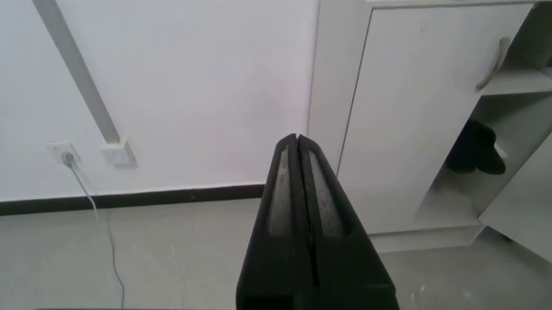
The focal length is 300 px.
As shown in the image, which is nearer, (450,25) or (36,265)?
(450,25)

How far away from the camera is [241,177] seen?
3.528ft

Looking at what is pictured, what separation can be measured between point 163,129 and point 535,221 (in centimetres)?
109.9

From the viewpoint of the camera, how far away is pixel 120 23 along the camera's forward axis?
0.688 meters

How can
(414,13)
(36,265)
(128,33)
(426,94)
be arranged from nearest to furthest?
(414,13) → (426,94) → (128,33) → (36,265)

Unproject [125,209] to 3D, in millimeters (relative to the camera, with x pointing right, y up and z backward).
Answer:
(-564, -203, -1084)

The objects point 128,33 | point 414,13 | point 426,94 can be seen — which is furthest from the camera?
point 128,33

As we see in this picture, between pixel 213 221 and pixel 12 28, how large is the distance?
2.530 ft

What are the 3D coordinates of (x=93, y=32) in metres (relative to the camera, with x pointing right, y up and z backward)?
(-0.438, 0.294, -0.693)

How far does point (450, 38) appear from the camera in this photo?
0.494 meters

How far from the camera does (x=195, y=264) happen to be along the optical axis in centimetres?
97.3

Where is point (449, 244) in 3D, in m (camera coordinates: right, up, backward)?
(0.632, -0.329, -1.074)

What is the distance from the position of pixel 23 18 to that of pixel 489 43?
959 mm

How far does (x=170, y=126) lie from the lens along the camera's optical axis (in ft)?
2.922

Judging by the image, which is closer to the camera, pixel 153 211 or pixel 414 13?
pixel 414 13

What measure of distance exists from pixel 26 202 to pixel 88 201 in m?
0.208

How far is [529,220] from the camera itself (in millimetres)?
826

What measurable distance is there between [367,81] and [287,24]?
0.318m

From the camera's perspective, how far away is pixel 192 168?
1015 millimetres

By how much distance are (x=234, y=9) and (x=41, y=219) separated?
3.314 feet

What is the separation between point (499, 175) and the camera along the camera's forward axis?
84.9 centimetres

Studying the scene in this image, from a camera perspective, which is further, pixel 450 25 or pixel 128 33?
pixel 128 33

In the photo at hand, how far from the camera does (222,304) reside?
0.870m
